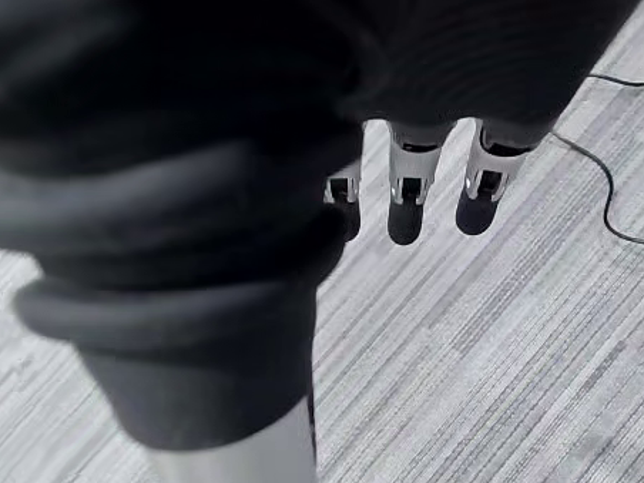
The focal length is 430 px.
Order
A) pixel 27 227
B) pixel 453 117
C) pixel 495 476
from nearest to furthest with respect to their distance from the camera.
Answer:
pixel 27 227
pixel 453 117
pixel 495 476

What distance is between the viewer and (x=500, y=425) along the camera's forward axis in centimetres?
52.3

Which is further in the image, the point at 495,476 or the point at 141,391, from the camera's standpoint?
the point at 495,476

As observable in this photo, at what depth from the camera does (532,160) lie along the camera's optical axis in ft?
2.333

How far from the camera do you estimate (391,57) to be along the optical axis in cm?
6.8

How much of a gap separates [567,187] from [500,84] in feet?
2.227

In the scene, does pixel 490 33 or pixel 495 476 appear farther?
pixel 495 476

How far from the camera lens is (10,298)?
1094 mm

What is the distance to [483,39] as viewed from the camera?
0.230 ft

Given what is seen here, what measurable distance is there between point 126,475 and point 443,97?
2.734ft

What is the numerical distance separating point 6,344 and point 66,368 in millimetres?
245

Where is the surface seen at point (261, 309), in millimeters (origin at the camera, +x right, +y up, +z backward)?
(-10, -12, -71)

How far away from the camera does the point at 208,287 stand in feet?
0.224

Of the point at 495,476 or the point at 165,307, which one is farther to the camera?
the point at 495,476

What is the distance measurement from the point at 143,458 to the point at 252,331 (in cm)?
78.5

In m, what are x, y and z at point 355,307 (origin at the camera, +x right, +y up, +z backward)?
(0.055, -0.109, -0.701)

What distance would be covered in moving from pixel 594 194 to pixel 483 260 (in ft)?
0.605

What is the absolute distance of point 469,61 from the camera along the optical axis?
7.4 centimetres

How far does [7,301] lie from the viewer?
1.096 metres

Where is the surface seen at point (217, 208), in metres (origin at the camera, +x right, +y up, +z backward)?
(-0.015, 0.004, -0.062)

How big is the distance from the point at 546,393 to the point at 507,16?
1.868 ft

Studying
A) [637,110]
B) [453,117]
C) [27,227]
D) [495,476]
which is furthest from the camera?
[637,110]

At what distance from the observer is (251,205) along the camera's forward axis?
6.4 centimetres
